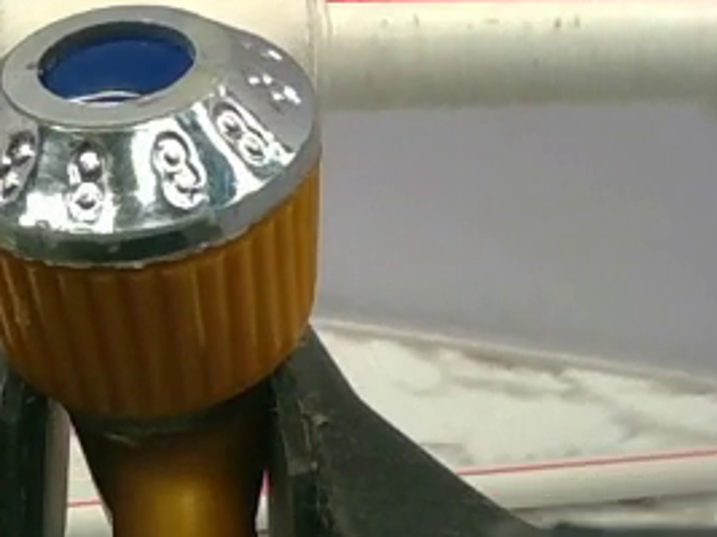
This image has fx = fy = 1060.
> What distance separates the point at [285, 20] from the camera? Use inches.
7.6 in
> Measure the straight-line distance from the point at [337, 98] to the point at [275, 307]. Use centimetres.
10.6 cm
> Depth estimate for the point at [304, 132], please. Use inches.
4.1 in
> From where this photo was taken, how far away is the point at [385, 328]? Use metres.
0.735 m
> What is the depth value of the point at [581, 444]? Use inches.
26.1 in
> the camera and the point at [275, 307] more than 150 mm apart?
Nope
